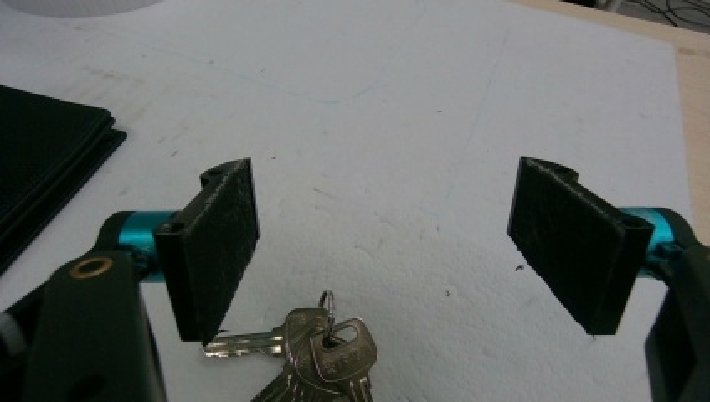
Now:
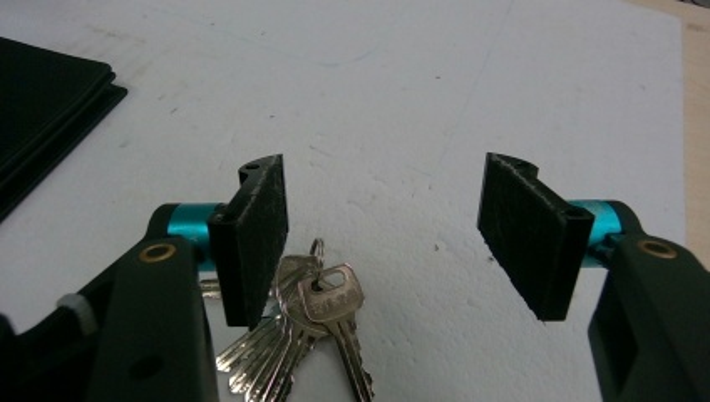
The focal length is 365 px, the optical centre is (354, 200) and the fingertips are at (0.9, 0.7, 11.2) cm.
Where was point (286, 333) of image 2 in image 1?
[298, 395]
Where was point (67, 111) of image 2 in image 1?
[66, 160]
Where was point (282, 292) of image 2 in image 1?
[292, 348]
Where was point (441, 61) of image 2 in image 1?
[441, 94]
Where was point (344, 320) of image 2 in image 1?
[357, 378]
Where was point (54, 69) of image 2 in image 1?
[52, 116]
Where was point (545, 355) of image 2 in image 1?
out of view
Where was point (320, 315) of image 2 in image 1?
[333, 375]
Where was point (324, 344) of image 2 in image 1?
out of view
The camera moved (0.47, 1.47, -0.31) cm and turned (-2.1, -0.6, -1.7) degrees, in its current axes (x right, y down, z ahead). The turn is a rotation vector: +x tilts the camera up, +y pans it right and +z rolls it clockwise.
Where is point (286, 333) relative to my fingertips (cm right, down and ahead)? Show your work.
Match in image 1: (298, 395)
Lens distortion: small
Without the rotation = (298, 395) rotated by (2.1, 0.6, 1.7) degrees = (297, 376)
Parallax in y = 376 - 333 = 43 px
Pixels from centre = 376 - 200 = 176 px
Depth = (focal length × move down - pixels from centre × move ahead) / parallax = (365 × 1.47 - 176 × (-0.31)) / 43 = (536.55 - (-54.56)) / 43 = 591.11 / 43 = 13.7 cm
Right of the camera = (x - centre x) × depth / focal length = (286 - 354) × 13.7 / 365 = -2.6 cm
Down from the camera = (y - centre y) × depth / focal length = (333 - 200) × 13.7 / 365 = 5.0 cm
Offset = (right, down, depth) - fingertips = (-2.6, 5.0, 13.7) - (0.9, 0.7, 11.2) = (-3.5, 4.3, 2.5) cm
Would the fingertips close on that exact spot? no
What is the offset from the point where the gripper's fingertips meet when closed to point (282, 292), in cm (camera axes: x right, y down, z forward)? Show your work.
Match in image 1: (292, 348)
Lens distortion: small
Without the rotation = (292, 348) rotated by (2.1, 0.6, 1.7) degrees = (293, 331)
Parallax in y = 331 - 292 = 39 px
Pixels from centre = 331 - 200 = 131 px
Depth = (focal length × move down - pixels from centre × move ahead) / parallax = (365 × 1.47 - 131 × (-0.31)) / 39 = (536.55 - (-40.61)) / 39 = 577.16 / 39 = 14.8 cm
Right of the camera = (x - centre x) × depth / focal length = (282 - 354) × 14.8 / 365 = -2.9 cm
Down from the camera = (y - centre y) × depth / focal length = (292 - 200) × 14.8 / 365 = 3.7 cm
Offset = (right, down, depth) - fingertips = (-2.9, 3.7, 14.8) - (0.9, 0.7, 11.2) = (-3.8, 3.0, 3.6) cm
Would the fingertips close on that exact spot? no
